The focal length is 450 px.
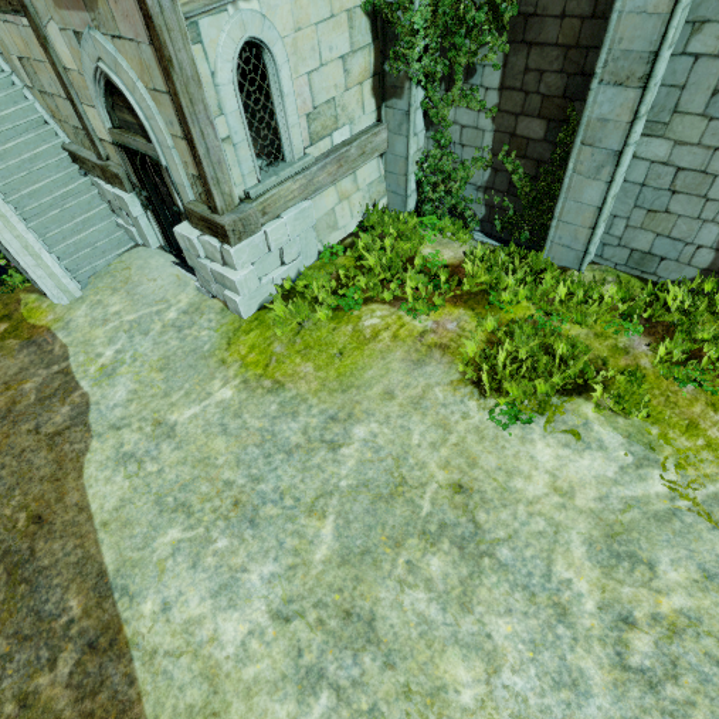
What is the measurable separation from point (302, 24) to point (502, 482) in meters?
7.30

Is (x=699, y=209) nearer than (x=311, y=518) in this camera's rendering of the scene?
No

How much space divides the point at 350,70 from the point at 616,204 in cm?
498

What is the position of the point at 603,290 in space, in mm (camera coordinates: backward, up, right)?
(-7796, 1083, 3905)

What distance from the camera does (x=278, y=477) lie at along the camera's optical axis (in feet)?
20.4

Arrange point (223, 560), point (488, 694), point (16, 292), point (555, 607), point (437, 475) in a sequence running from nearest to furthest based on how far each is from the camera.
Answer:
point (488, 694) < point (555, 607) < point (223, 560) < point (437, 475) < point (16, 292)

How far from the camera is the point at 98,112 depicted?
331 inches

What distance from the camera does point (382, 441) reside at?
6476mm

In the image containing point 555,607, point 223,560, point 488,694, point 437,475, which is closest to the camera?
point 488,694

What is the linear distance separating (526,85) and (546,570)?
23.5ft

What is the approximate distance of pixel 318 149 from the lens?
28.0 ft

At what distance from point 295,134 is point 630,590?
26.2 ft

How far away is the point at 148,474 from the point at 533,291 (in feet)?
21.7

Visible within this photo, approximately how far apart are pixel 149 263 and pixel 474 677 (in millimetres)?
9818

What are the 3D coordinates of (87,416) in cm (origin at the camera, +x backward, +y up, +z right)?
(-731, -98, -464)

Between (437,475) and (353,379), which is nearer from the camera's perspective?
(437,475)

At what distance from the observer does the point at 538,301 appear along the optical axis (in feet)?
24.8

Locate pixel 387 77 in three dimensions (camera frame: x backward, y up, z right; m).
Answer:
(-8.69, 5.06, 0.46)

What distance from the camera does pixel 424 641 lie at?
15.5ft

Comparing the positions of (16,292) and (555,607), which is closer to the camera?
(555,607)

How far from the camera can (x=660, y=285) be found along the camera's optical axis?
737cm

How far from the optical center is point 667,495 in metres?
5.34

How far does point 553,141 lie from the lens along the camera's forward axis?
7.86 metres
